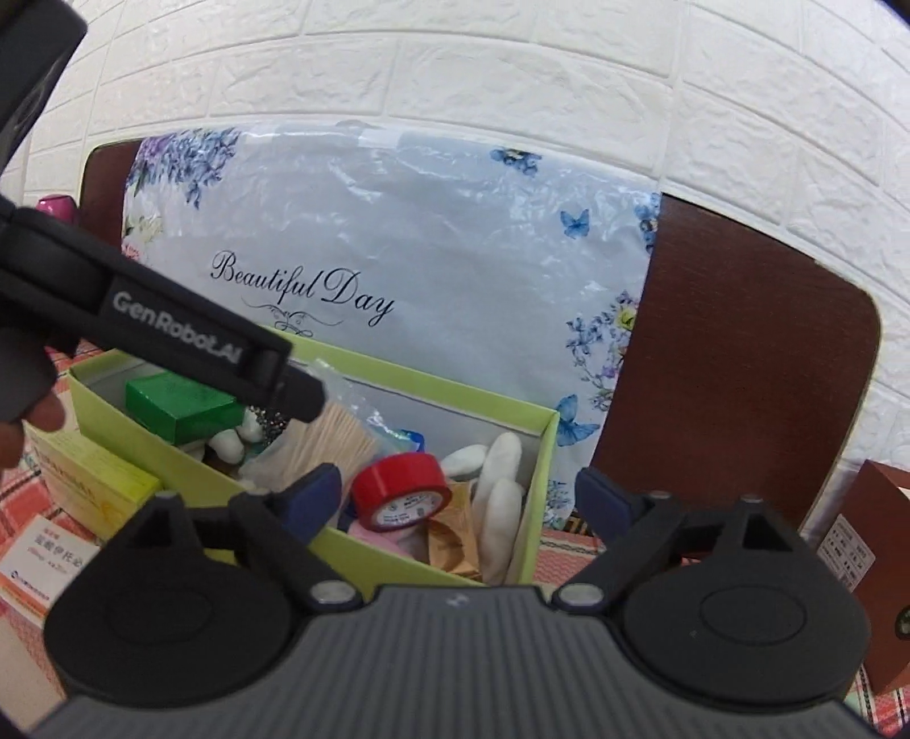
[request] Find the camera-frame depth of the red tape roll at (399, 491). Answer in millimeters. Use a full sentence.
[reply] The red tape roll at (399, 491) lies at roughly 178 mm from the camera.
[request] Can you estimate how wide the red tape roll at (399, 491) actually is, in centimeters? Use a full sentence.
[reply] For the red tape roll at (399, 491), the width is 4.3 cm.
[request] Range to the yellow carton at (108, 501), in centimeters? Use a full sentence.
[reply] In this image, the depth of the yellow carton at (108, 501) is roughly 15.0 cm.
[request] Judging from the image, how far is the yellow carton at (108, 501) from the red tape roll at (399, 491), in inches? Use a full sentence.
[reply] In the real scene, the yellow carton at (108, 501) and the red tape roll at (399, 491) are separated by 6.0 in, point to point.
